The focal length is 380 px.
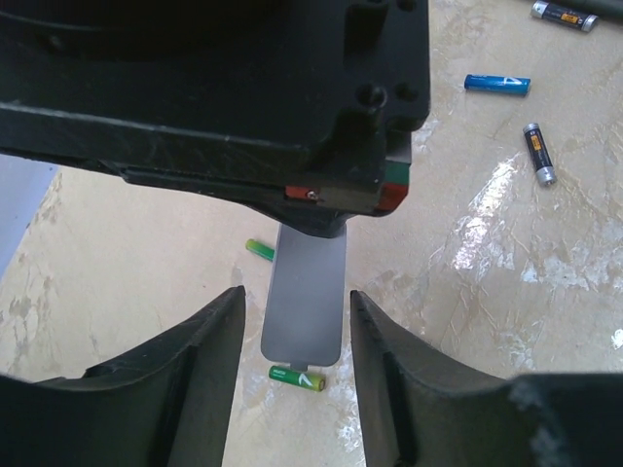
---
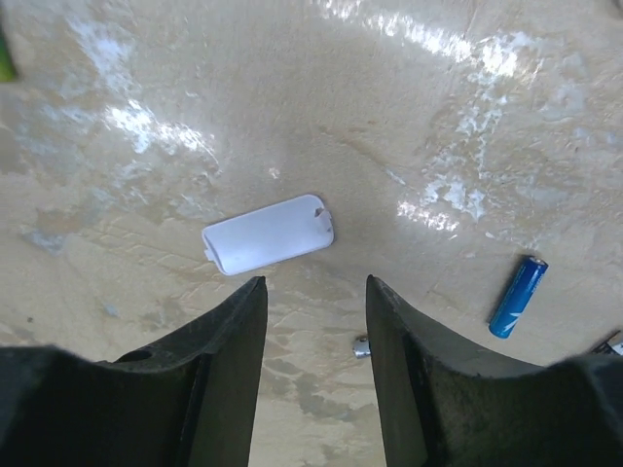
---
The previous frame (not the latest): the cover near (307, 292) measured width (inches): 1.1
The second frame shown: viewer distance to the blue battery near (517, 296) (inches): 7.1
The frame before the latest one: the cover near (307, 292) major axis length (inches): 1.9
